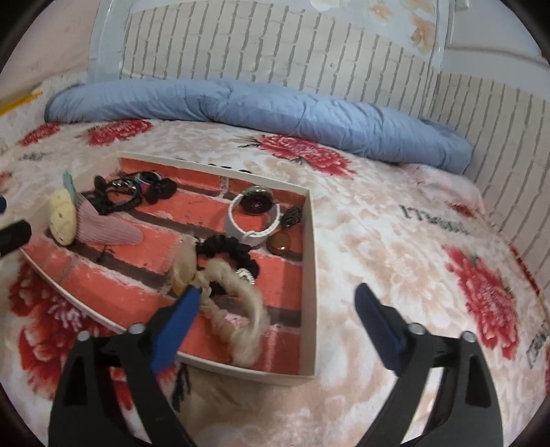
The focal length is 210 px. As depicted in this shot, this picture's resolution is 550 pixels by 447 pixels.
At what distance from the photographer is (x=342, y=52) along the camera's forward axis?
0.753 m

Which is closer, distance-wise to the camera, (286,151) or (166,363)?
(166,363)

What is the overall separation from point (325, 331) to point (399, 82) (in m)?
1.265

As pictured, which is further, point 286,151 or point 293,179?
point 286,151

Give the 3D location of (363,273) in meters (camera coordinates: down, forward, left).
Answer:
(0.053, 0.218, -0.098)

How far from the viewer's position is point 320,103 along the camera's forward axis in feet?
2.073

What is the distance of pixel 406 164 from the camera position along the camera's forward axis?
645 mm

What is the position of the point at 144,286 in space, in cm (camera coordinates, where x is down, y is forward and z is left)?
(5.3, 15.2, 11.3)

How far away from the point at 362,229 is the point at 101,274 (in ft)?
1.042

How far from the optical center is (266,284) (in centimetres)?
18.9

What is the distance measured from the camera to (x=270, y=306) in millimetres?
172

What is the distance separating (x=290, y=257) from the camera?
223 mm

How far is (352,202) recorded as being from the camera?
1.148ft

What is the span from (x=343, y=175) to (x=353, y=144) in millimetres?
245

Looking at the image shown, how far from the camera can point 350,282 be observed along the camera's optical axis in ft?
0.676

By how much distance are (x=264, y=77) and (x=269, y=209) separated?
0.927 meters

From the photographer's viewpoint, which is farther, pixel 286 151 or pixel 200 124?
pixel 200 124

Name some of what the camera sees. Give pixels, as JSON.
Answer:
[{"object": "cream braid", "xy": [240, 309]}]
